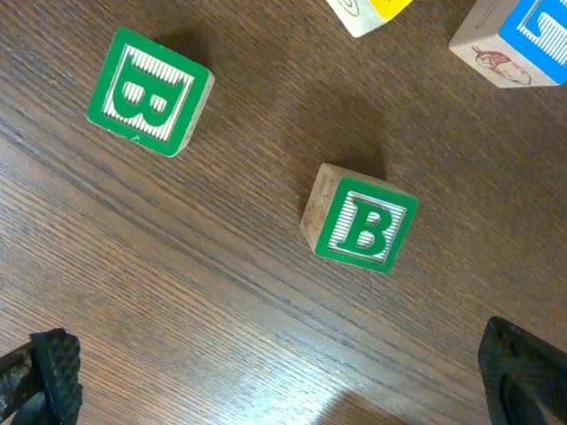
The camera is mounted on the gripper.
Laying a cloth over one half of the frame, left or right, which half leaves the block located at x=152, y=90 covered?
Left.
To find the block located at x=152, y=90 in a copy of this photo flipped top-to-bottom, should you look on the left or right?
Left.
